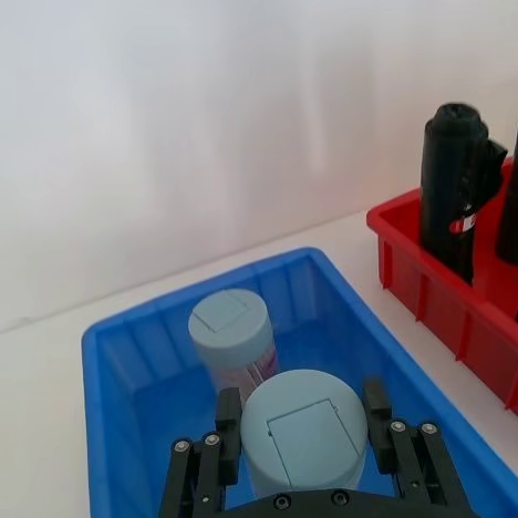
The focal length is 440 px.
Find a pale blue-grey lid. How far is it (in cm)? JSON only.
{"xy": [229, 323], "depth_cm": 25.2}
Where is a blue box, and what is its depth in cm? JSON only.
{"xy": [151, 395], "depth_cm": 31.3}
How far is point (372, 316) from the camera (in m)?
0.264
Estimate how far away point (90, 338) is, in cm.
27.0
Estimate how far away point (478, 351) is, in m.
0.290
